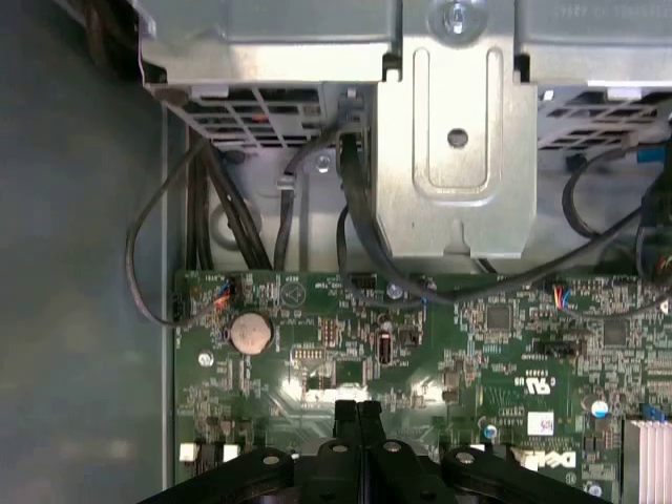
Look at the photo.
**Kindly provide the distance between the spot at pixel x=322, y=289 and the spot at pixel x=432, y=318. [centimeters] Return JSON.**
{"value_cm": 5.6}

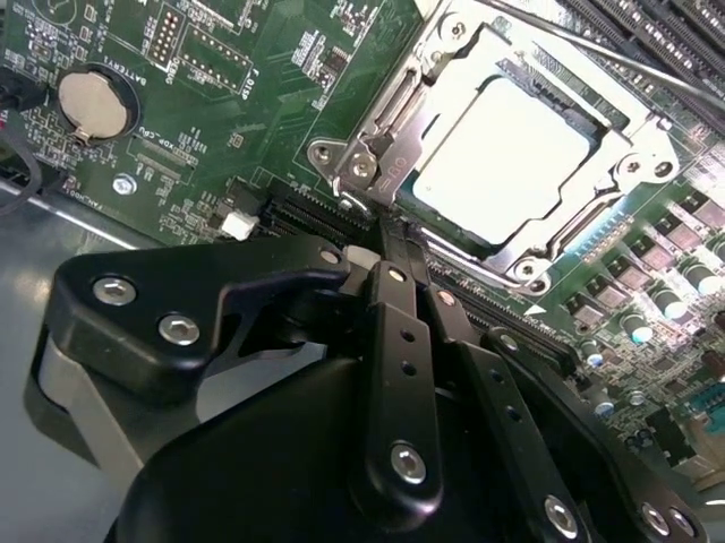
**Kindly provide the distance between the spot at pixel x=100, y=72 and the spot at pixel x=407, y=52. [centimeters] Return JSON.**
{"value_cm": 8.9}

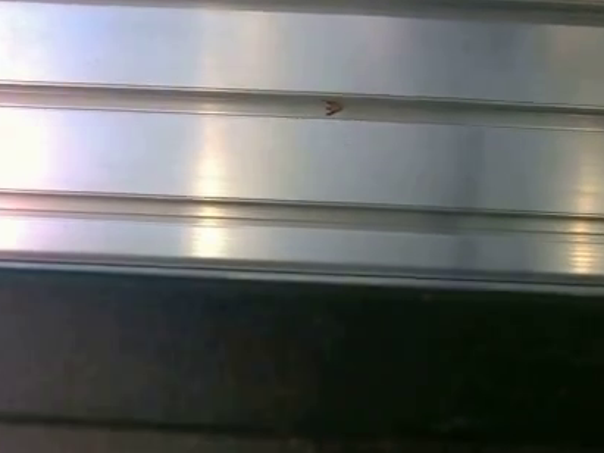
**Kindly provide the distance between the spot at pixel x=553, y=0 and the spot at pixel x=321, y=118. [centimeters] Return JSON.**
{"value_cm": 9.6}

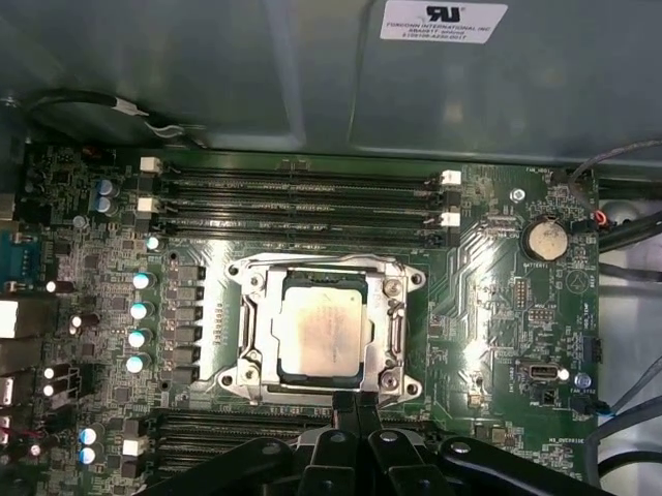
**Kindly provide the distance between the spot at pixel x=214, y=373 and the spot at pixel x=533, y=324. [centimeters] Return JSON.**
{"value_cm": 16.5}

